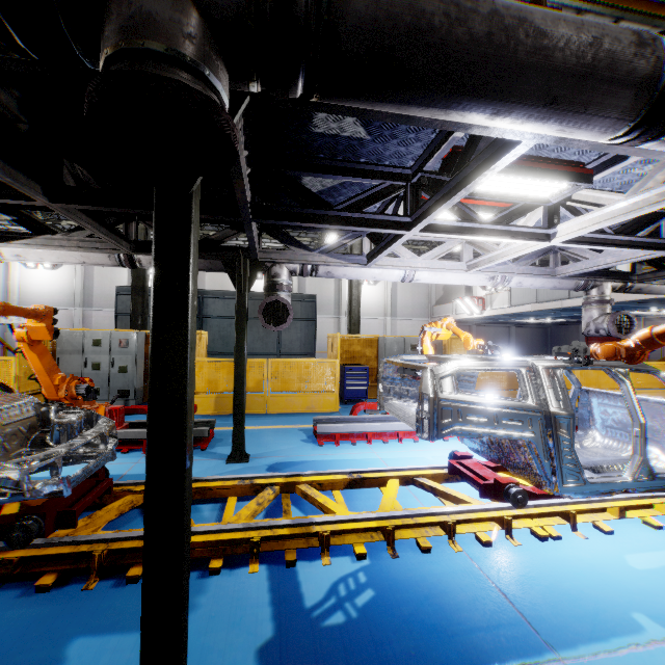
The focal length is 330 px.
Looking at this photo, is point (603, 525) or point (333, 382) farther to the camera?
point (333, 382)

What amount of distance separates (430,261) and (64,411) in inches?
239

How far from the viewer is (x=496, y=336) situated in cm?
3073

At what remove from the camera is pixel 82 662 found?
6.81ft

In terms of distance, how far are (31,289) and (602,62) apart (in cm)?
3242

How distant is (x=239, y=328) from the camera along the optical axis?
556cm

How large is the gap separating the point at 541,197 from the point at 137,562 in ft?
19.0

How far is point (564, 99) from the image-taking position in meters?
1.67

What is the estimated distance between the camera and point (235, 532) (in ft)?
10.2

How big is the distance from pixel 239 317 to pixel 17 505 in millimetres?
3448

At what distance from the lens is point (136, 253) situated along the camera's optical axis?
17.7 feet

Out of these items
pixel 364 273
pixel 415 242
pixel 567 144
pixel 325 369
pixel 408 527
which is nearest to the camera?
pixel 567 144

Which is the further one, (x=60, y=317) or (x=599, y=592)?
(x=60, y=317)

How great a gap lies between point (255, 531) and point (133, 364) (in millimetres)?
8381

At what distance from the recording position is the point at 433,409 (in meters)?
3.25

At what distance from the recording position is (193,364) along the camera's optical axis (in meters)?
1.86

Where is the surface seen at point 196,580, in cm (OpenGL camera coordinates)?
(-114, -208, -279)

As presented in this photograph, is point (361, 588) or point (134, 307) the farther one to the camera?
point (134, 307)

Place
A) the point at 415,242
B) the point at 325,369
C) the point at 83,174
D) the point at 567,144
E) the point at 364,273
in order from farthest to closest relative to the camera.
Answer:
the point at 415,242, the point at 325,369, the point at 364,273, the point at 83,174, the point at 567,144

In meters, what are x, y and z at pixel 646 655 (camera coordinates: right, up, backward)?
(2.07, -2.12, -2.19)

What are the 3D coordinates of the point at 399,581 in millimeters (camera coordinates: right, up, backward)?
(569, -2114, -2824)

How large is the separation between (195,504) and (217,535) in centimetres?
120

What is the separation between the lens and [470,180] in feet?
9.32
